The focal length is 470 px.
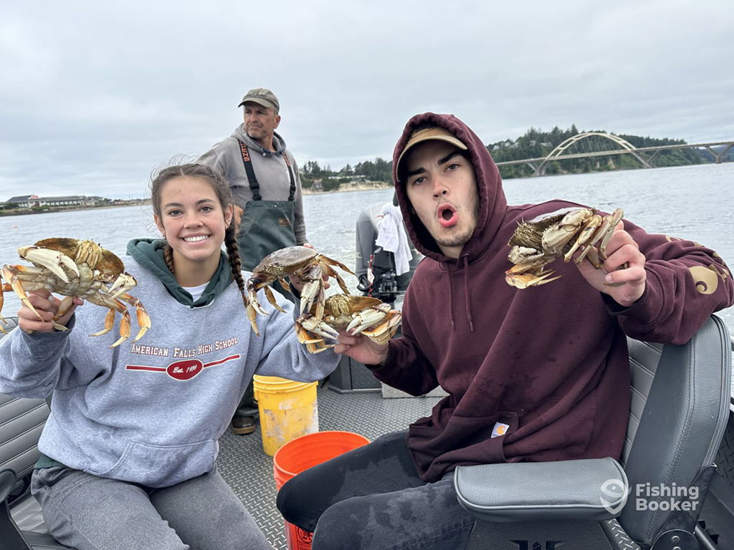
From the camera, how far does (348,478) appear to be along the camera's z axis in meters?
2.14

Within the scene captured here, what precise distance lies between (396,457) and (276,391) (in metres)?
1.35

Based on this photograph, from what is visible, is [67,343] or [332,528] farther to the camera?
[67,343]

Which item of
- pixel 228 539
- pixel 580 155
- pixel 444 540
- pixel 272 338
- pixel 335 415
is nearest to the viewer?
pixel 444 540

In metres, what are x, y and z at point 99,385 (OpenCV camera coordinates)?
(-1.17, 0.49, 2.08)

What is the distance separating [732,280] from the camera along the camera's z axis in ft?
5.58

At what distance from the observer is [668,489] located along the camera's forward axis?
1.53 metres

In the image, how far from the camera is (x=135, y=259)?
2215 millimetres

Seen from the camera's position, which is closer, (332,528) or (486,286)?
(332,528)

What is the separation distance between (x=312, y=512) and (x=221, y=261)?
4.19 ft

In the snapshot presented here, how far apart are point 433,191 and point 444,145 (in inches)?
8.3

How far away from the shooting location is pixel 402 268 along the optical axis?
5.80 m

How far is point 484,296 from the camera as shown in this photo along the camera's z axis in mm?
2023

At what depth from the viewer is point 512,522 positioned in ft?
4.90

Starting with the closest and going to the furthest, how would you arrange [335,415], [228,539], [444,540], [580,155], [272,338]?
[444,540] → [228,539] → [272,338] → [335,415] → [580,155]

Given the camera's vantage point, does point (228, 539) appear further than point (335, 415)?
No

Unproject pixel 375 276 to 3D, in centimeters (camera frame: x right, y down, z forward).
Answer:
(10, 2, 556)

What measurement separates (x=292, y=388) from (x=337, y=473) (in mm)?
1263

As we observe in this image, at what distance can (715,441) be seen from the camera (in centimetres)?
148

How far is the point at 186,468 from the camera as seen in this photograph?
2.10 metres

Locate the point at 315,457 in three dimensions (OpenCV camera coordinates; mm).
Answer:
(-305, 1072, 2777)

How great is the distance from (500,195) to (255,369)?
1.48 m

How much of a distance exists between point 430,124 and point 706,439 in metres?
1.56
